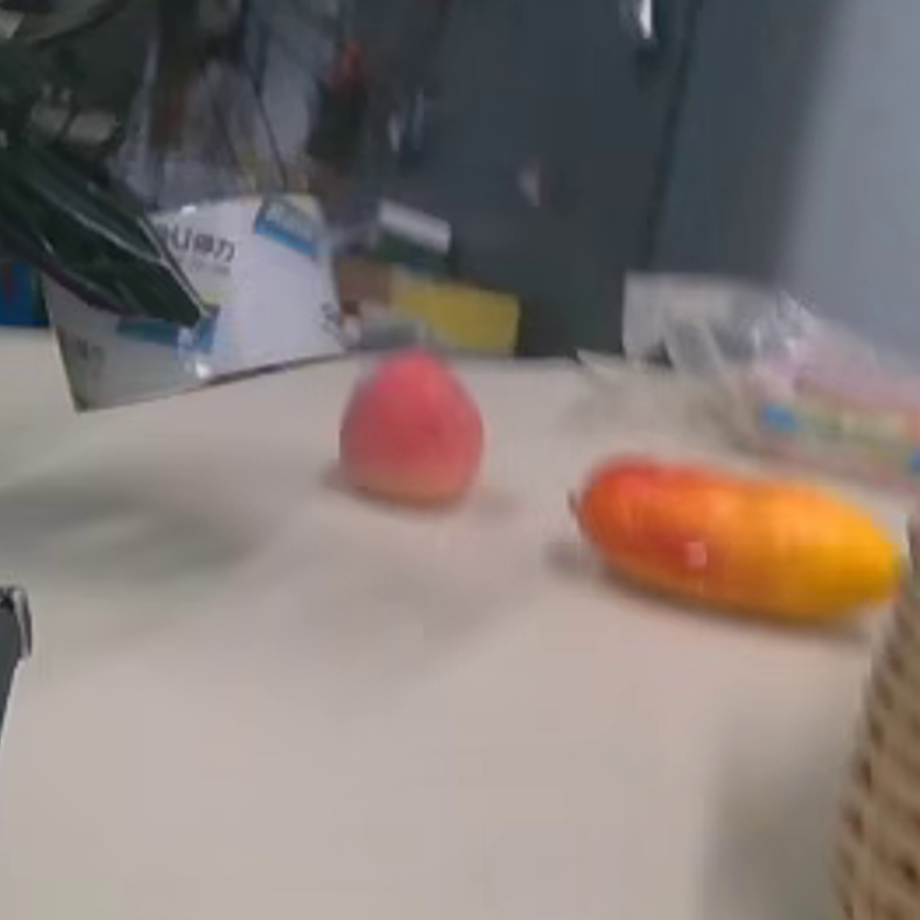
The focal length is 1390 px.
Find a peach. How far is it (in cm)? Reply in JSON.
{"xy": [411, 439], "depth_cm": 50.8}
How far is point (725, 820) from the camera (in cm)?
33.3
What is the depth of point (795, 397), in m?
0.690
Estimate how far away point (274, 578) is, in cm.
44.1
